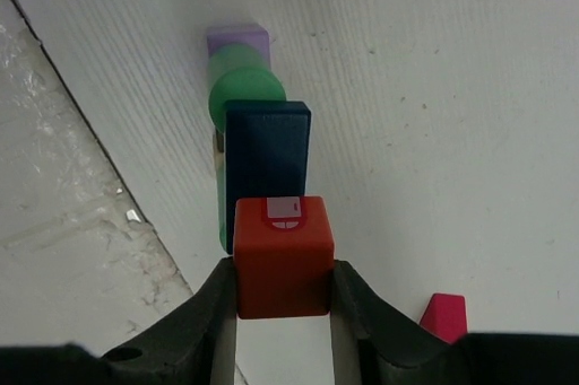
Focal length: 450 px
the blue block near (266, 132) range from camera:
6.2 in.
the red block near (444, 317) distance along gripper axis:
2.6 in.
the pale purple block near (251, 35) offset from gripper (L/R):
0.7 in left.
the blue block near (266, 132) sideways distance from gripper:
0.3 in left.
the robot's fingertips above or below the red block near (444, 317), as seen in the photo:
Above.
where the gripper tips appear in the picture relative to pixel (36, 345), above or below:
Above.
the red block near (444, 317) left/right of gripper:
Right.
